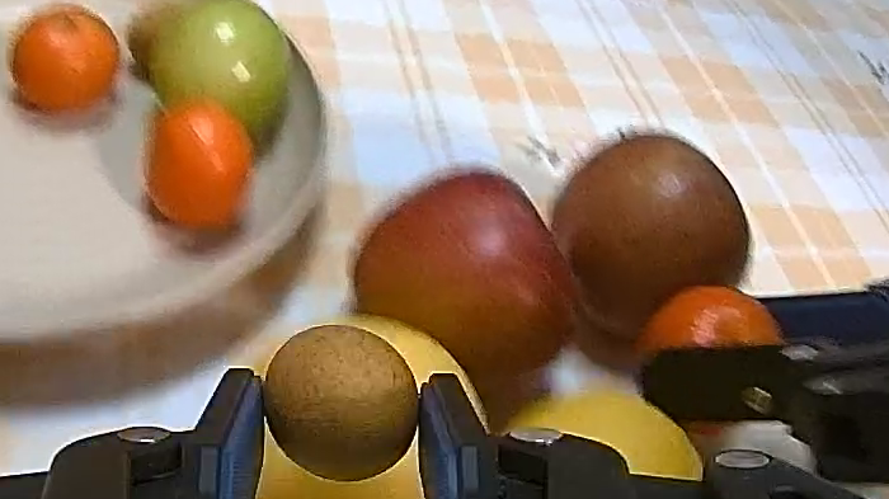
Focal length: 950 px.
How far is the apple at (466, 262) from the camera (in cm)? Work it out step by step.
True size ≈ 5.8 cm
Opposite edges: (385, 213), (573, 327)
Size in pixels = √((573 - 385)² + (327 - 213)²) = 220 px
Distance = focal length · true size / size in pixels = 950 · 5.8 / 220 = 25.0 cm
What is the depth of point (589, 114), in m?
0.390
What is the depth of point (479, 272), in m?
0.234
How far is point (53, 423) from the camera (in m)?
0.235
